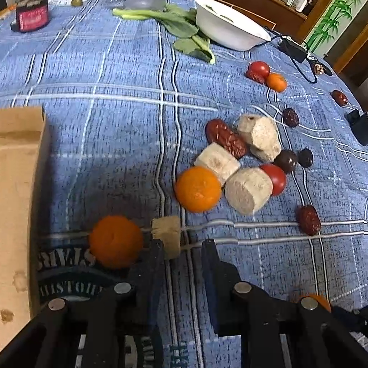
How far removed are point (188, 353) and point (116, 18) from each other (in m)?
0.452

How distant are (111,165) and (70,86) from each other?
0.108 m

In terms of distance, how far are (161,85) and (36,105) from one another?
13.5cm

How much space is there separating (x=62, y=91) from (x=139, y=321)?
0.213m

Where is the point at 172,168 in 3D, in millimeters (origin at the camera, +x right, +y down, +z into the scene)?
(-9, -13, 180)

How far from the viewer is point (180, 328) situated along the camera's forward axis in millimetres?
126

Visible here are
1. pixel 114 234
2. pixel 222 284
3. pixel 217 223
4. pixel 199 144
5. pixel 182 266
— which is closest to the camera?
pixel 222 284

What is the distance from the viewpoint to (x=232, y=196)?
0.172 m

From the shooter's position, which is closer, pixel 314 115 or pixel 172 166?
pixel 172 166

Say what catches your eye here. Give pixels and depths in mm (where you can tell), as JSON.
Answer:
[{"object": "black block", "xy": [364, 126], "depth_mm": 325}, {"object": "white bowl", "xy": [228, 25], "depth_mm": 262}, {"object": "dark jar", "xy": [31, 14]}, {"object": "tomato", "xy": [258, 68], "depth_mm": 289}, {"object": "orange", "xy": [115, 241], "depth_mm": 120}, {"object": "small pale chunk", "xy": [166, 231]}]

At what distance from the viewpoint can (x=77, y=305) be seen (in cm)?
6.4

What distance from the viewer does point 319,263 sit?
0.182m

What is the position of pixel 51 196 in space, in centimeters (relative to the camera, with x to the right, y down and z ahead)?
(-9.7, 0.9, 13.9)

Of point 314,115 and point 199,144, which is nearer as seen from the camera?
point 199,144

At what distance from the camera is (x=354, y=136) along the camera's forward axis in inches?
13.85

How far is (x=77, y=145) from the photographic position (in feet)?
0.542

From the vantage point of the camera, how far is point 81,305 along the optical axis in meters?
0.065

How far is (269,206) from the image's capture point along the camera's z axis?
0.638 feet
